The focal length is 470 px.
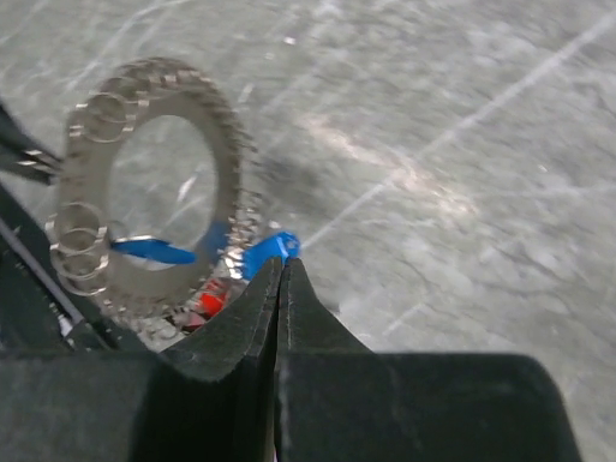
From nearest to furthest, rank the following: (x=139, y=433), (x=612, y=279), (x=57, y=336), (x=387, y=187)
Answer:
(x=139, y=433) < (x=612, y=279) < (x=387, y=187) < (x=57, y=336)

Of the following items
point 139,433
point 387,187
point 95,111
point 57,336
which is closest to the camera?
point 139,433

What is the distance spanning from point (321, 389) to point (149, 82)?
21.4 centimetres

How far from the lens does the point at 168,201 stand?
376 millimetres

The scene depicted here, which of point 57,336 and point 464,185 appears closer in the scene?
point 464,185

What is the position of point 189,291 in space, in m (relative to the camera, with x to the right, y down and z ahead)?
(-0.071, 0.036, 0.284)

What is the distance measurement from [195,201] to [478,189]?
8.16 inches

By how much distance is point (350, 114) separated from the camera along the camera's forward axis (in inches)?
12.70

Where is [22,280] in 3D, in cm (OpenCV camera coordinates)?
(-26.5, 4.6, 43.2)

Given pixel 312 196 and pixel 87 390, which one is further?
pixel 312 196

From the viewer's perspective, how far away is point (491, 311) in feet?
0.875

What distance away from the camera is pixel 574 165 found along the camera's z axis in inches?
10.27

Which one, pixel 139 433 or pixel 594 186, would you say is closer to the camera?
pixel 139 433

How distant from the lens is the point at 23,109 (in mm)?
480

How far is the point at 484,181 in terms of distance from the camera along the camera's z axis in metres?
0.279

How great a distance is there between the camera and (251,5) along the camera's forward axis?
0.376 metres

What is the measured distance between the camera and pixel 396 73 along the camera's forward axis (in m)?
0.314

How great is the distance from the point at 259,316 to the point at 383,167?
227mm

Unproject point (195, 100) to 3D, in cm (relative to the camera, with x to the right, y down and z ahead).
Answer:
(-6.0, -7.0, 24.8)

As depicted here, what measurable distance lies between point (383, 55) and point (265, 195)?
0.127 meters

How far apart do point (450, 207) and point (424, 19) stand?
0.131 m

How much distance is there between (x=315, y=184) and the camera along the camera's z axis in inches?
12.78

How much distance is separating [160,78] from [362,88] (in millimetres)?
150
